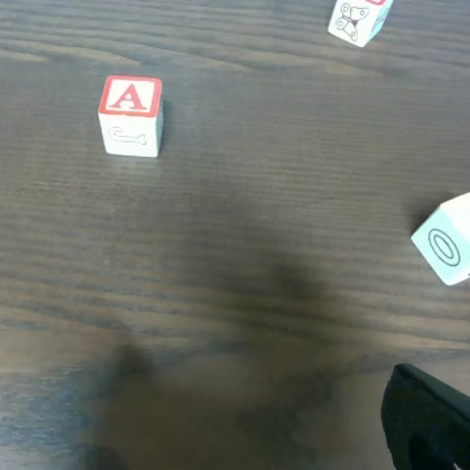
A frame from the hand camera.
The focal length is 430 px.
The alignment correction needed for the cube at (358,18) in the end effector's frame is 4.5 inches to the right and 3.1 inches up.
From the lens, the cube at (358,18) is about 11.0 inches away.
